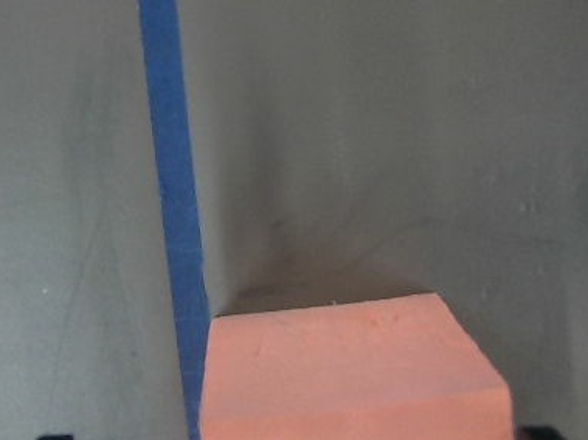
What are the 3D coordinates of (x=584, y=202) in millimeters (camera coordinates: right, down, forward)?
(78, -5, 200)

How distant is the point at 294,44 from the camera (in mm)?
188

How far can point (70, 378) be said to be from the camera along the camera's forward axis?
0.205 m

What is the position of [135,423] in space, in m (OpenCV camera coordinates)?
(-0.046, 0.059, 0.209)

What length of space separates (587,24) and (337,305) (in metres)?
0.099

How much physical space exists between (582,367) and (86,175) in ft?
0.485

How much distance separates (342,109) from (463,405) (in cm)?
8.3

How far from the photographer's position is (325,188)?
0.644ft

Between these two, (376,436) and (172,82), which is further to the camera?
(172,82)

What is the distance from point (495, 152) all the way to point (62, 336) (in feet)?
0.427

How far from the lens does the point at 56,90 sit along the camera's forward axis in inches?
7.39

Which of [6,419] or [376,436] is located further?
[6,419]

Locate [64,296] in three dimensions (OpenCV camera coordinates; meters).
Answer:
(-0.065, 0.022, 0.200)

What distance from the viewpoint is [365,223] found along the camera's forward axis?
19.9cm

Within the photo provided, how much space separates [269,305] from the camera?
20.3 centimetres

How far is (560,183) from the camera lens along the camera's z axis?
0.199 meters

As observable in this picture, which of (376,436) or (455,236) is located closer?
(376,436)

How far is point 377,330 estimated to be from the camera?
18.1 cm

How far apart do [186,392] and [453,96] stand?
11.1 centimetres

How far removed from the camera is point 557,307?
8.11 inches
